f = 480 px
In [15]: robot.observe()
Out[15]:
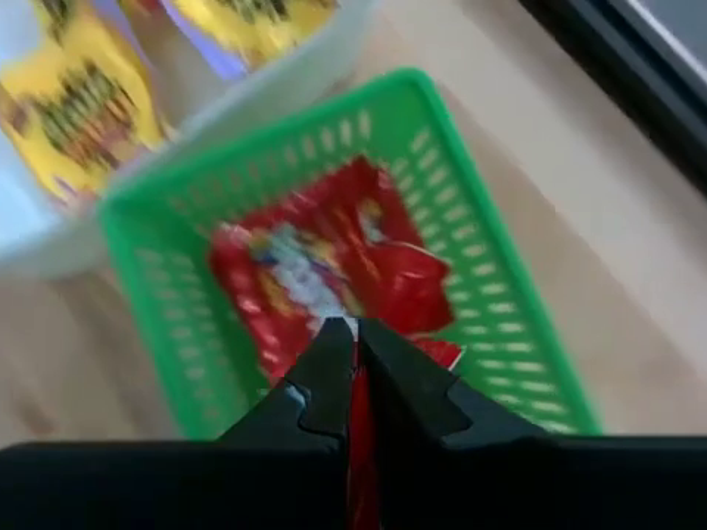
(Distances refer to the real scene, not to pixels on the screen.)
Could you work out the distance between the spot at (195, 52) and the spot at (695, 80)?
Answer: 20.6 cm
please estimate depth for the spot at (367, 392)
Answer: 9.0 cm
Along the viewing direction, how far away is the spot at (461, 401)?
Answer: 6.9 cm
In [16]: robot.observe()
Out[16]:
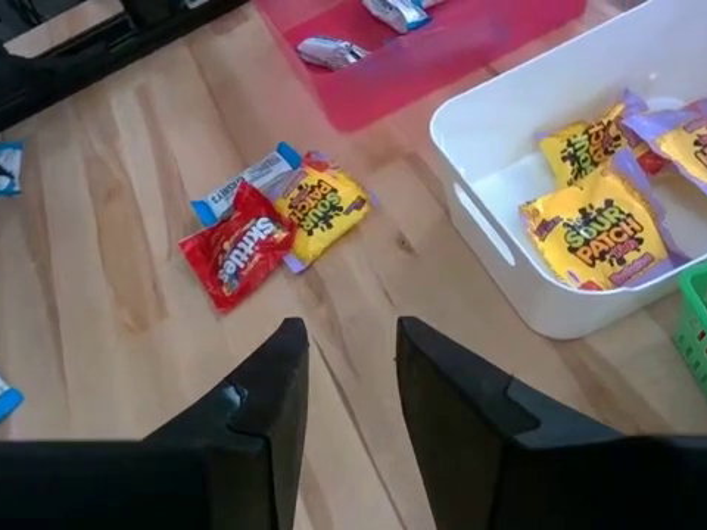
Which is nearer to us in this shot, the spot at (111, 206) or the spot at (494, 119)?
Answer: The spot at (494, 119)
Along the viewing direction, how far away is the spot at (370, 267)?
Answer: 32.8 cm
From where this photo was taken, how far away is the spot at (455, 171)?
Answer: 25.5 cm
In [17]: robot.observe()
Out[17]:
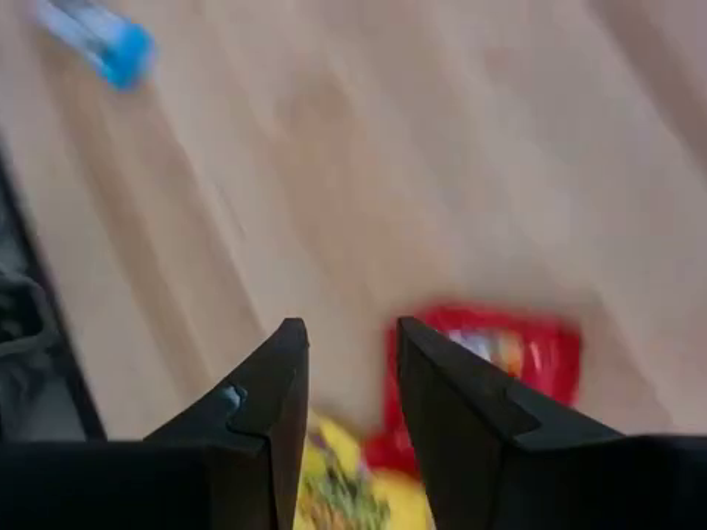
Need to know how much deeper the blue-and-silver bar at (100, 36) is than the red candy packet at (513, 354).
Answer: 7.5 cm
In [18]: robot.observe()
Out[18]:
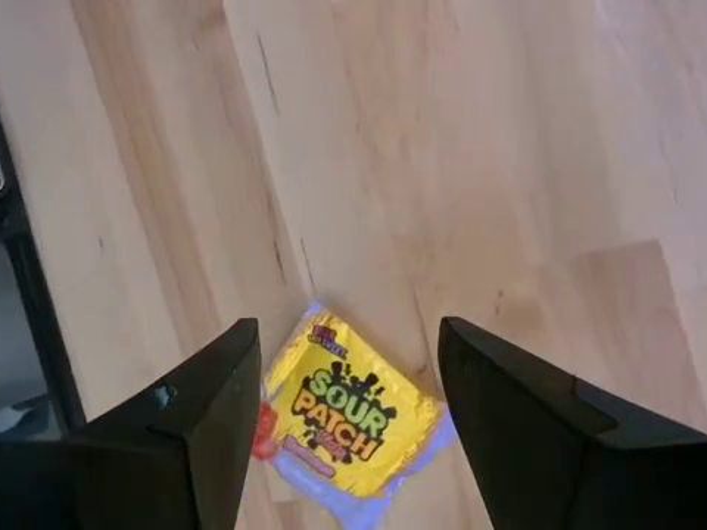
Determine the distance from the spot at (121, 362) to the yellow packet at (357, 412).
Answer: 12.9 cm
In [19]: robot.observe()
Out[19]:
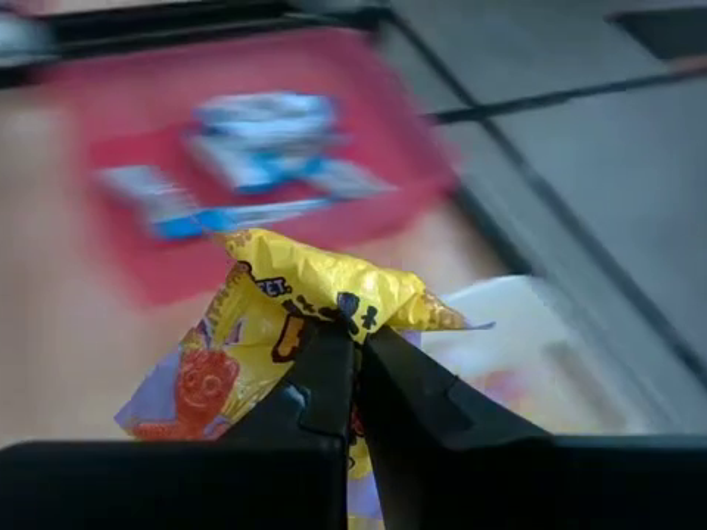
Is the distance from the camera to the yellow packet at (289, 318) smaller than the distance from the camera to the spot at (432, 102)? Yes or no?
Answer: Yes
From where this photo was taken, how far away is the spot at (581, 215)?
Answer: 174.3 cm
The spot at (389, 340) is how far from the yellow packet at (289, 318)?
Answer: 2.5 cm
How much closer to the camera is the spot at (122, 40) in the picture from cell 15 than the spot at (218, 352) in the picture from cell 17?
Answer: 6.7 cm
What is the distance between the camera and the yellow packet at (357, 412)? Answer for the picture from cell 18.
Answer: 19.3 cm
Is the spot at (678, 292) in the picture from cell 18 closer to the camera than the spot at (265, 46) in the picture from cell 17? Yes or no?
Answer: Yes
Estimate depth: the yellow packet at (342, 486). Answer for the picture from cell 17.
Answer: 20.1 cm
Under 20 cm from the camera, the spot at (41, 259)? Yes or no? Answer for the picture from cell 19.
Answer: No
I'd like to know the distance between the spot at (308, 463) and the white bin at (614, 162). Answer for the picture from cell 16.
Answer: 25.1 cm
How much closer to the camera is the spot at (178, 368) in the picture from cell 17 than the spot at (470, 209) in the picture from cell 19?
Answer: 16.4 cm
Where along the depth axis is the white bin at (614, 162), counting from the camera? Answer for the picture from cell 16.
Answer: 29.3 cm
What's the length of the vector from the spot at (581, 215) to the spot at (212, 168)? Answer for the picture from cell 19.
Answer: 163.7 cm
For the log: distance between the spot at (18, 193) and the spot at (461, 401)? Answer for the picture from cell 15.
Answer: 20.5 cm
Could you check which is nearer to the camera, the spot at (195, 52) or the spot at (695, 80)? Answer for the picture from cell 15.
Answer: The spot at (195, 52)
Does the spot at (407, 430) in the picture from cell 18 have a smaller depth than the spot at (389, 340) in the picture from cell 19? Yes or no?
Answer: No
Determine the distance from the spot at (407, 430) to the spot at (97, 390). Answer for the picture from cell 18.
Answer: 16.5 cm
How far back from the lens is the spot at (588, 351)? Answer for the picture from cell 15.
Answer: 20.8 cm
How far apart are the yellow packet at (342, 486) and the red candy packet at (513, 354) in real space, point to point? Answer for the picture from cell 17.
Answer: 9.0 cm
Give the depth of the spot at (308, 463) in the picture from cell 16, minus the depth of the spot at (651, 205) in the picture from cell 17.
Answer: 10.9 cm
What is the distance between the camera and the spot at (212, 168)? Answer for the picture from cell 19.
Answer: 38.9 cm
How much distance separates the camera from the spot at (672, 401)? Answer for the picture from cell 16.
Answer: 25.7 cm
